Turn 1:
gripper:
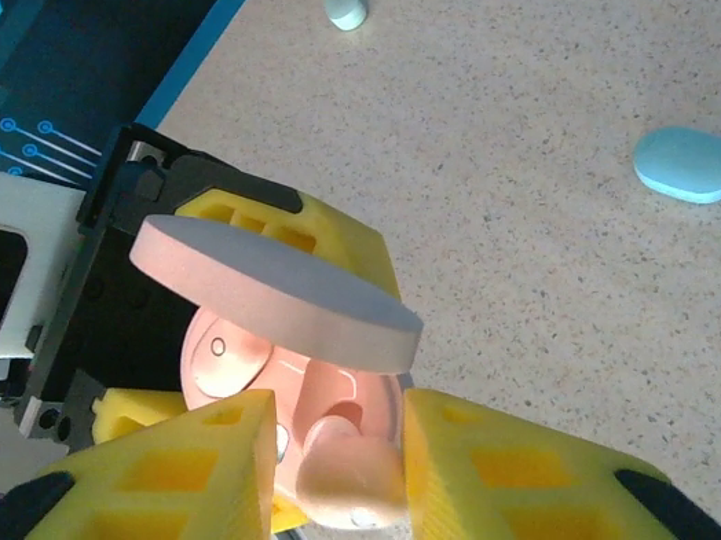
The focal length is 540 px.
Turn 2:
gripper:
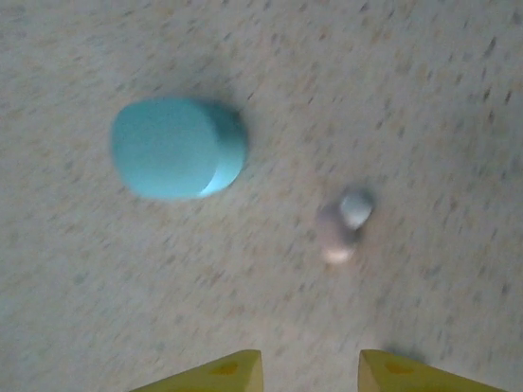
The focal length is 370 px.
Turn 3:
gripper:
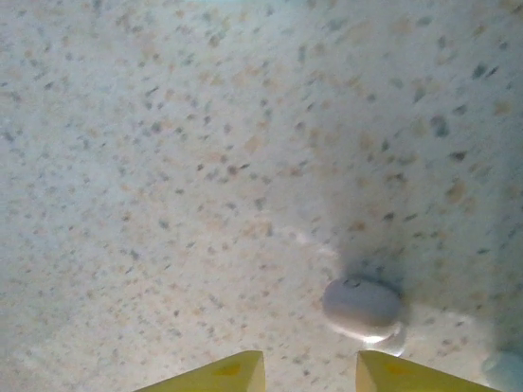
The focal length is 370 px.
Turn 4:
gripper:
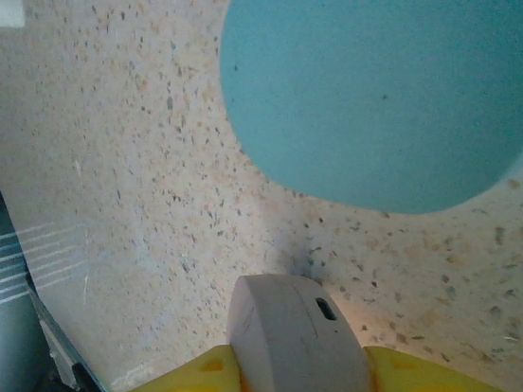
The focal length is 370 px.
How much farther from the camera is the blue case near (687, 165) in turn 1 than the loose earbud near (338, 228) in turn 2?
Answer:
17.5cm.
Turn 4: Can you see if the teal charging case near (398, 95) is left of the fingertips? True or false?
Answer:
False.
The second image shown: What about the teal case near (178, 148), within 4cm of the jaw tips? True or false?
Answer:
False.
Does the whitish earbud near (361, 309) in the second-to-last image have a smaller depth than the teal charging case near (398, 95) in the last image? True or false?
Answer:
False.
